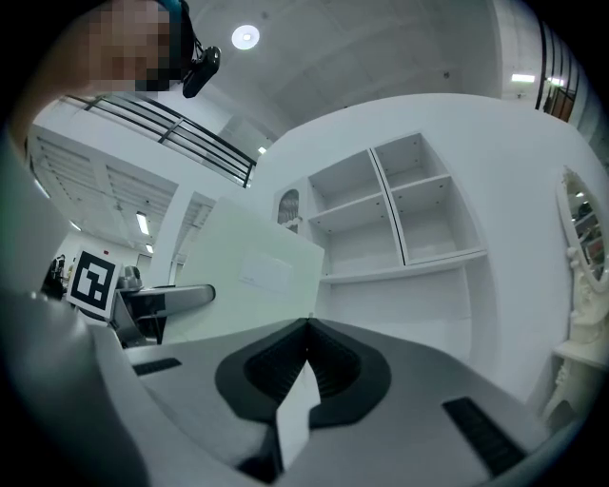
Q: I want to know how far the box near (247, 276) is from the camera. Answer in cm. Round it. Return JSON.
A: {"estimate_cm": 21}
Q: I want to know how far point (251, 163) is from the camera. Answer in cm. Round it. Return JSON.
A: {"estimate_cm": 253}
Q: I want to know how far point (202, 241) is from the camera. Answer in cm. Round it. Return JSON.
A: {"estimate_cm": 18}
